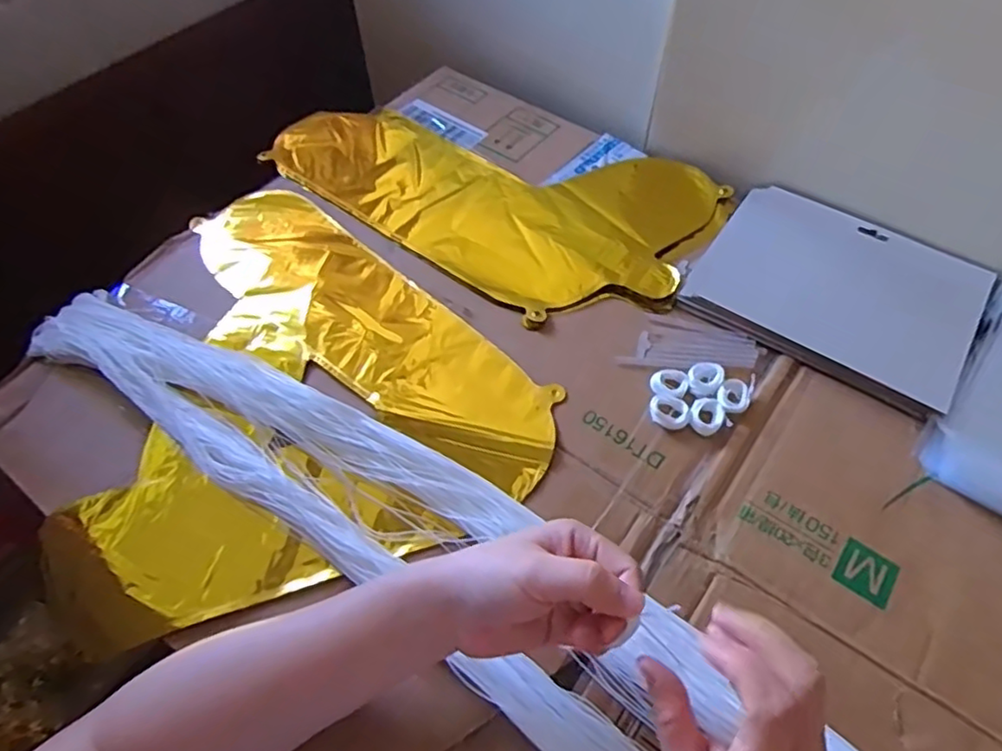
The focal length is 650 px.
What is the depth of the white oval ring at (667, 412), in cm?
46.2
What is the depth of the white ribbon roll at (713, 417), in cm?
46.1
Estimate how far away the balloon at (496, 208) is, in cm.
60.5
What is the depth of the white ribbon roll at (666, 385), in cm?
47.7
